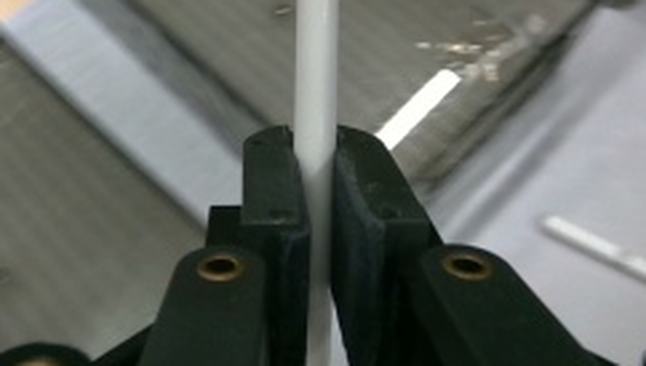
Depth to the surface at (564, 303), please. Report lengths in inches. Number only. 10.0
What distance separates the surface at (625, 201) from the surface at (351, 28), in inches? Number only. 6.0
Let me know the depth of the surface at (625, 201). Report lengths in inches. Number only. 10.7
